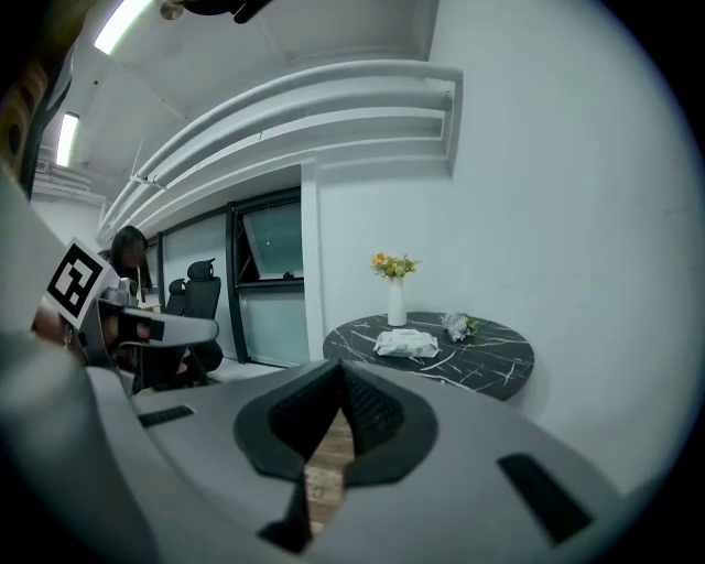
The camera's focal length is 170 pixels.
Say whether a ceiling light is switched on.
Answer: Yes, it is on
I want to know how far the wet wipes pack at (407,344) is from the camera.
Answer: It's 472mm away.
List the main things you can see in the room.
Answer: Table, vase, flowers, wipes pack, chairs, window, pipes
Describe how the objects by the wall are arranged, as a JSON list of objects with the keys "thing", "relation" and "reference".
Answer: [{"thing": "white vase", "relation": "on", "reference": "black table"}, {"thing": "yellow flowers", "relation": "in", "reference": "white vase"}, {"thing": "wipes pack", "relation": "on", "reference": "black table"}, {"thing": "pale bouquet", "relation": "on", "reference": "black table"}]
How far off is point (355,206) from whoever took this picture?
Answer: Around 1054mm.
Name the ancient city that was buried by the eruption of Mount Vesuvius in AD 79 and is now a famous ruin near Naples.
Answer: The city was Pompeii.
